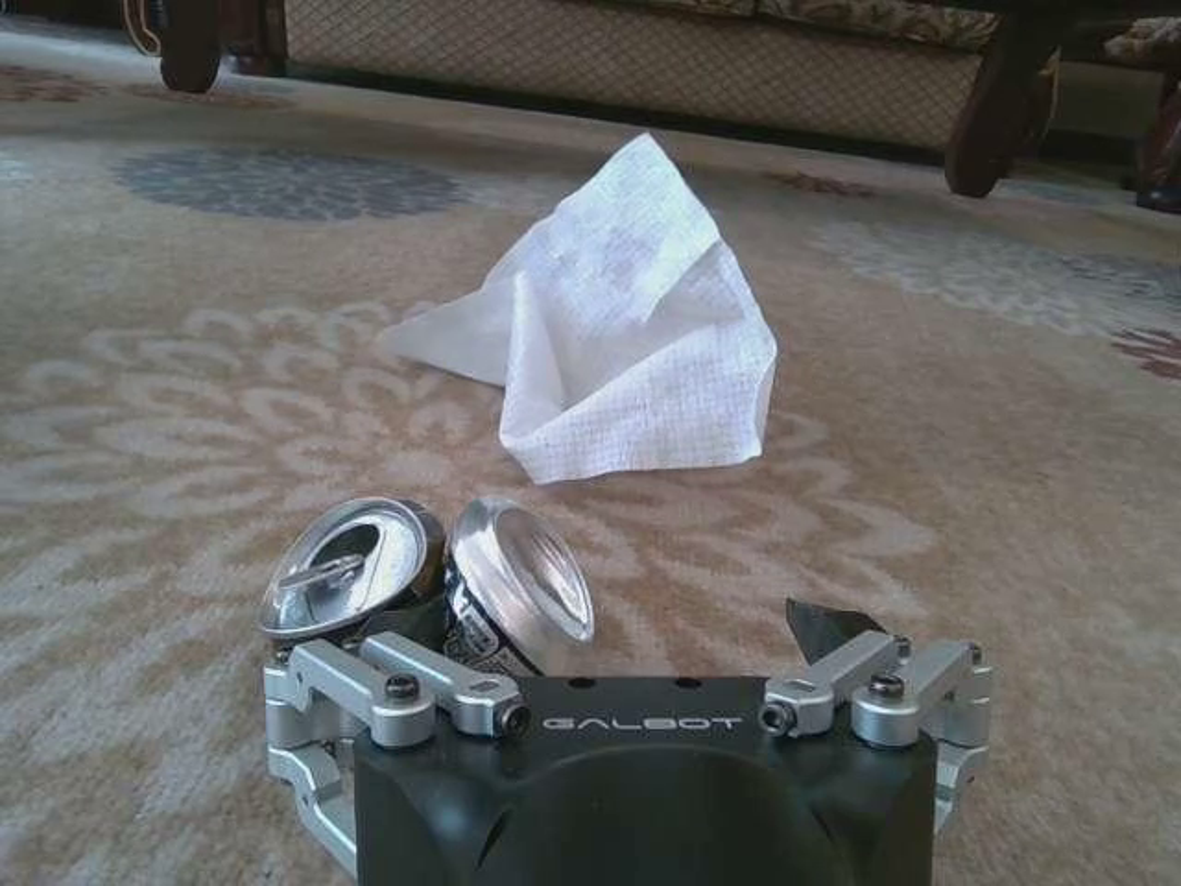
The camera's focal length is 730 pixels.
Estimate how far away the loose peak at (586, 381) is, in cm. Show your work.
True size ≈ 12.9 cm
Edges: (505, 446), (737, 264)
Size in pixels = √((737 − 505)² + (446 − 264)²) = 295 px
Distance = focal length × true size ÷ size in pixels = 730 × 12.9 ÷ 295 = 31.9 cm
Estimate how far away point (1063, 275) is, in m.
0.839
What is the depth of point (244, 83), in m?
1.569
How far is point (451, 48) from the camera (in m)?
1.683
